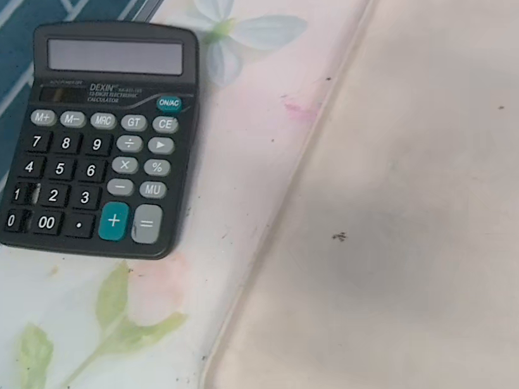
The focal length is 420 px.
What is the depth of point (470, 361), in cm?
23.7
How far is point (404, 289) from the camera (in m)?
0.254
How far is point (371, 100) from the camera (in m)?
0.305
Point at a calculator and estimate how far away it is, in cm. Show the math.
Location: (97, 176)
Opposite edges: (22, 125), (192, 152)
Apparent size = sqrt((192 - 22)**2 + (152 - 125)**2) = 172 px
Physical size ~ 12.1 cm
Distance = focal length * physical size / apparent size = 420 * 12.1 / 172 = 29.5 cm
